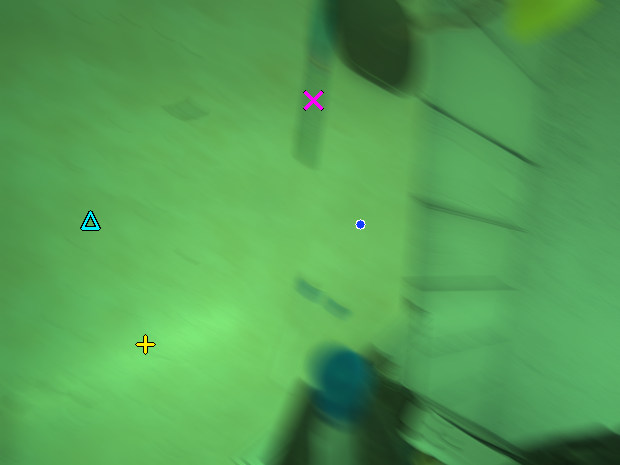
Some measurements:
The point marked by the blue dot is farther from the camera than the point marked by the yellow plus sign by 0.21 m.
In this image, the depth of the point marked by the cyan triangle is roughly 0.23 m.
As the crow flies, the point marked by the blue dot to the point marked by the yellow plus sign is 0.36 m.
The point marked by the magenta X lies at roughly 0.37 m from the camera.
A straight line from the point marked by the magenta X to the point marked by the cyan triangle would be 0.28 m long.
